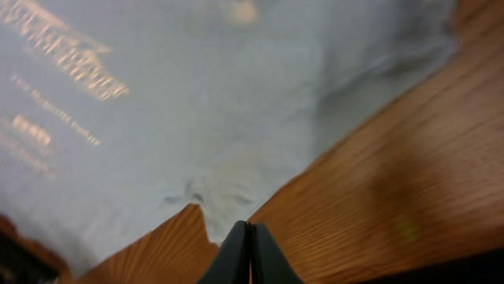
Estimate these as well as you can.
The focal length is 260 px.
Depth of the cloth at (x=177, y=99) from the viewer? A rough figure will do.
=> About 8 in from the camera.
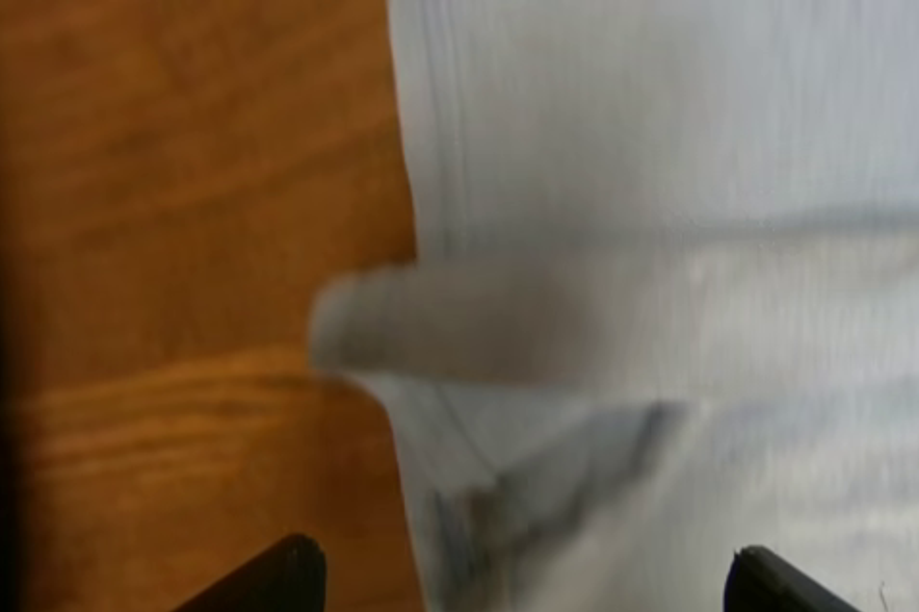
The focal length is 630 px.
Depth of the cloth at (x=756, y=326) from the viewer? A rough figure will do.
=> About 6 in from the camera.
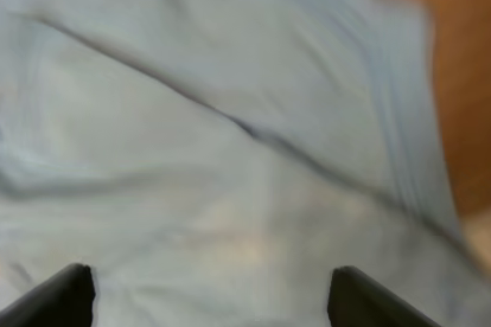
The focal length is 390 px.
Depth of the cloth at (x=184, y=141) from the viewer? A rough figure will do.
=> About 9 in from the camera.
